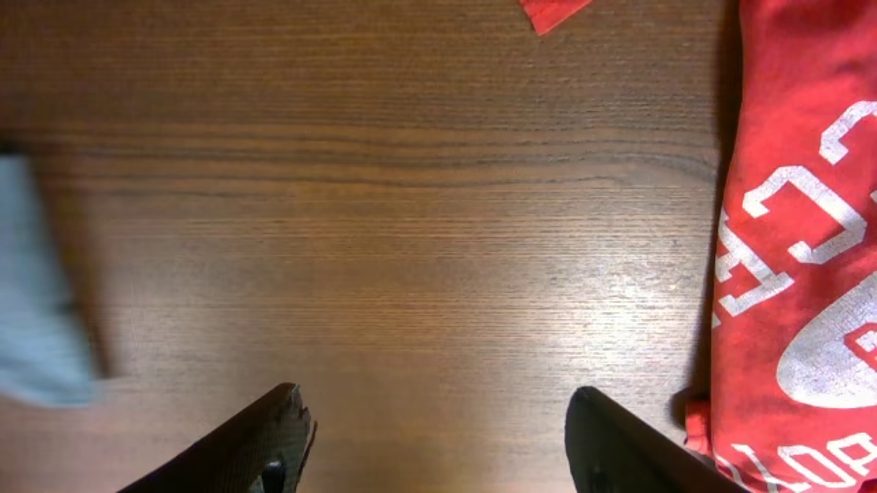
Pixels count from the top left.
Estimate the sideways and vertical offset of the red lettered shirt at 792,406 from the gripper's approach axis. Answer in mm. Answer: Shift 184 millimeters to the right and 98 millimeters down.
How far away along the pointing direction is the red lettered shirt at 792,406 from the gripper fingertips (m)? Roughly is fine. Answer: 0.10 meters forward.
